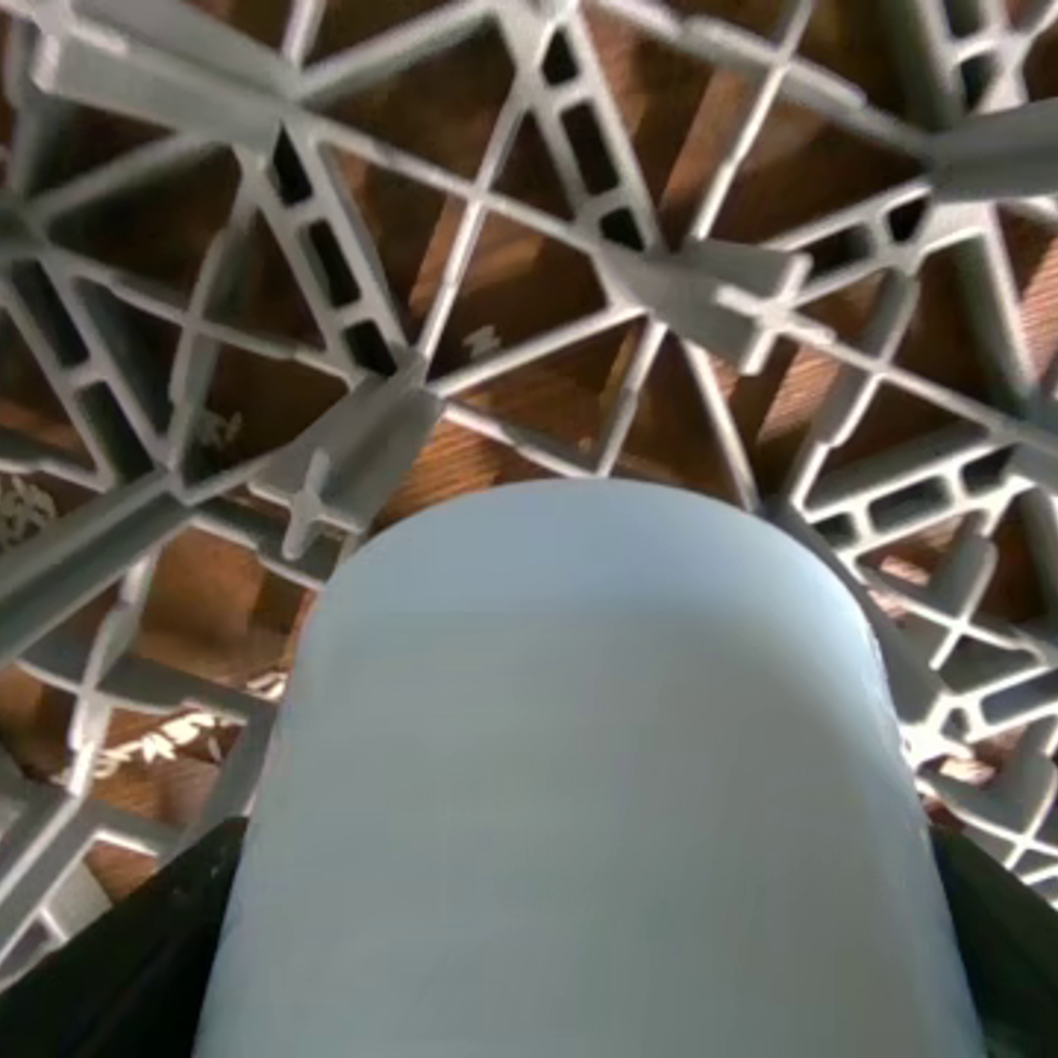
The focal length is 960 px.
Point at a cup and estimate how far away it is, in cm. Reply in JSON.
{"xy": [592, 733], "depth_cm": 7.4}
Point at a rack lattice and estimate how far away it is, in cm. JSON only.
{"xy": [371, 442], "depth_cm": 13.4}
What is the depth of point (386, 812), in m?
0.074
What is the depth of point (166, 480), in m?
0.176
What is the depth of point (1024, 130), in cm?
14.4
